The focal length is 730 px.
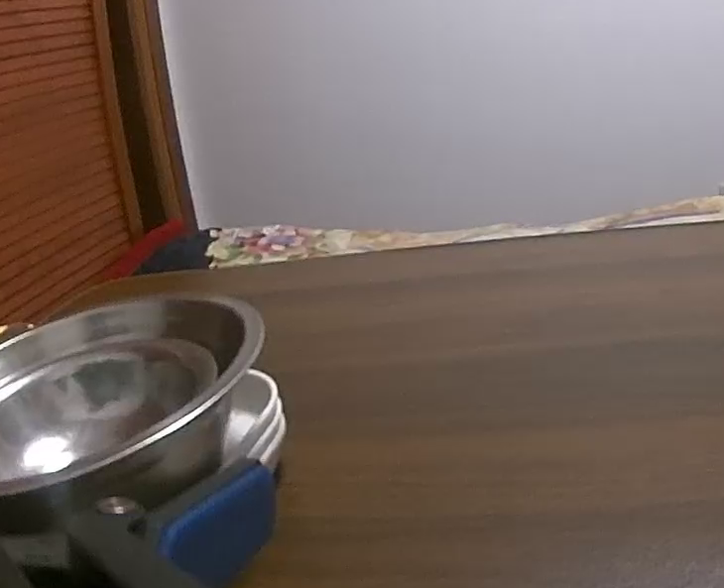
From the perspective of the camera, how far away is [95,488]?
20.5 centimetres

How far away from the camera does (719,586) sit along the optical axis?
0.649ft

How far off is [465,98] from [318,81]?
469 mm

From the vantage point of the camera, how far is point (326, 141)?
2.31 m

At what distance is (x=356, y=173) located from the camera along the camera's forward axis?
231.9 cm

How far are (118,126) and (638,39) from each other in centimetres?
142.1

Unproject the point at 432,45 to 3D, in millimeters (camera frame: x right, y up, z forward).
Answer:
(191, 738, 2098)

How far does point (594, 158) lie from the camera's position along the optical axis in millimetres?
2070

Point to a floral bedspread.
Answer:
(517, 232)

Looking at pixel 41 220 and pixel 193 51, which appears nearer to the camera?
pixel 41 220

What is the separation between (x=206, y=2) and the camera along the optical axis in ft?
7.45

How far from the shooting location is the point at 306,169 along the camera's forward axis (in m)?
2.37

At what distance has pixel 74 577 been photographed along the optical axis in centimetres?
8.3

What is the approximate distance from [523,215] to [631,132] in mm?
417

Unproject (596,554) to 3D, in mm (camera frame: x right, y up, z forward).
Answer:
(76, -89, 228)

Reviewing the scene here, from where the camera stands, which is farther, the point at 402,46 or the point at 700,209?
the point at 402,46

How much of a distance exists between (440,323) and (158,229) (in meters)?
1.15

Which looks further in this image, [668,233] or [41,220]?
[41,220]
